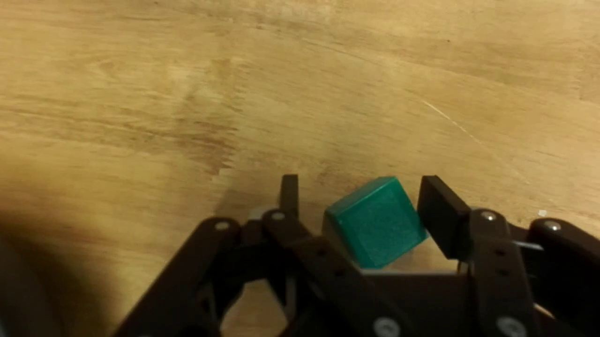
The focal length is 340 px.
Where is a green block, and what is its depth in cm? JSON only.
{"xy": [382, 227], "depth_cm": 16.0}
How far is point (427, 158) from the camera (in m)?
0.192
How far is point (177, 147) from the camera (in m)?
0.180
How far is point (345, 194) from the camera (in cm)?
18.7
